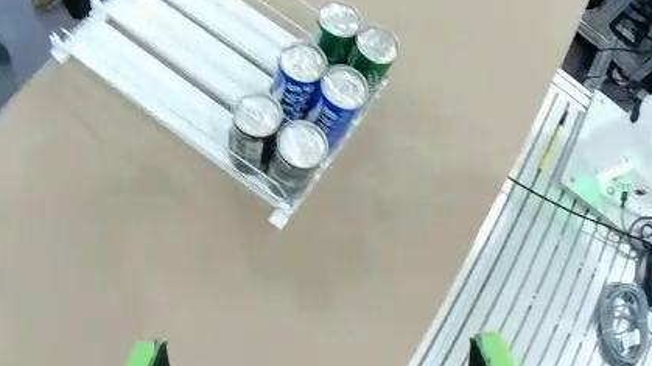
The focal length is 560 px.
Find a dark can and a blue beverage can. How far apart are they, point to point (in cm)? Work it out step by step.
Dark can: at (259, 117), depth ≈ 57.5 cm
Blue beverage can: at (304, 59), depth ≈ 59.0 cm
Difference across the image ≈ 7.8 cm
Depth difference = 59.0 - 57.5 = 1.5 cm
Total distance = √(difference across the image² + depth difference²) = √(7.8² + 1.5²) = 7.9 cm
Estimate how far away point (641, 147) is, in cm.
85.2
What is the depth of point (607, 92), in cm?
209.5
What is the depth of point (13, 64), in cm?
159.5
